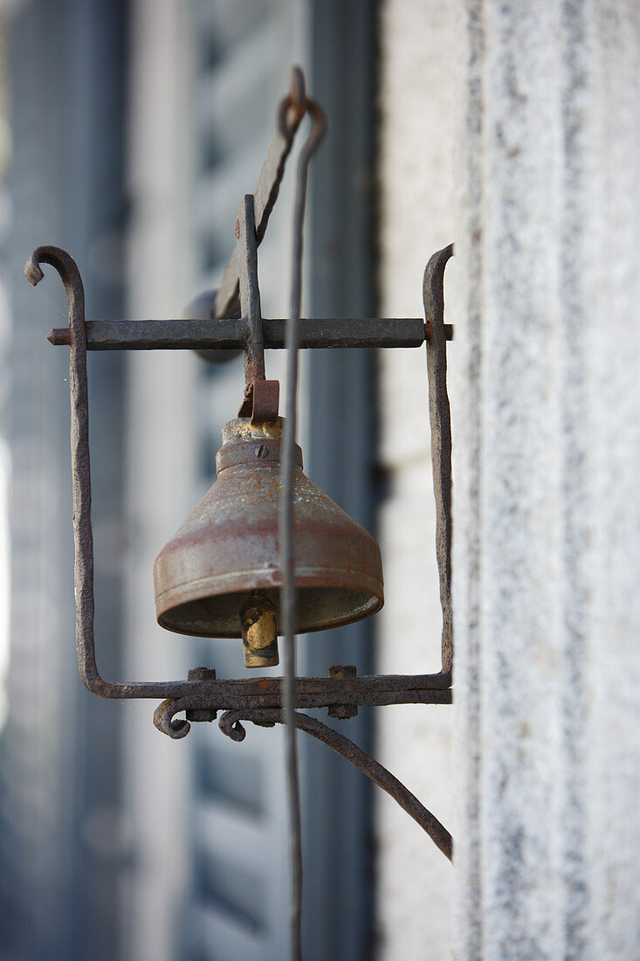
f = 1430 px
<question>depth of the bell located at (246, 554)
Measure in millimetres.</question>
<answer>It's 688 millimetres away.</answer>
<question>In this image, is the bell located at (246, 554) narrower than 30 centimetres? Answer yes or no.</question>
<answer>yes</answer>
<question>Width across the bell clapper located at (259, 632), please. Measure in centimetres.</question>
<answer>About 1.8 centimetres across.</answer>
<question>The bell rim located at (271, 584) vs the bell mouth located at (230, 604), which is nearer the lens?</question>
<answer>The bell rim, by the look of it.</answer>
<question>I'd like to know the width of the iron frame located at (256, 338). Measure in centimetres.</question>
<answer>About 19.4 centimetres, judging by the image.</answer>
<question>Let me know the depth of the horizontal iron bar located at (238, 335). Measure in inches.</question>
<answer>Roughly 29.2 inches from the viewpoint.</answer>
